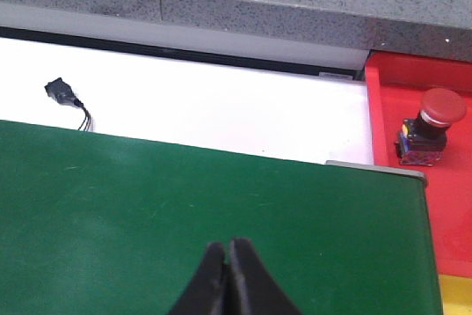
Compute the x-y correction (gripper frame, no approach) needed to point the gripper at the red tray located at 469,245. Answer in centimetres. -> The sideways and vertical offset from the gripper's axis to the red tray located at 469,245 is 20.4 centimetres to the right and 12.7 centimetres down.
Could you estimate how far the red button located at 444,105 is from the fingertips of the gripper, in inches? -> About 12.3 inches from the red button located at 444,105.
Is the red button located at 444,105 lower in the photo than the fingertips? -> No.
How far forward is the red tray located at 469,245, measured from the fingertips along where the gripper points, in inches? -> Looks like 8.5 inches.
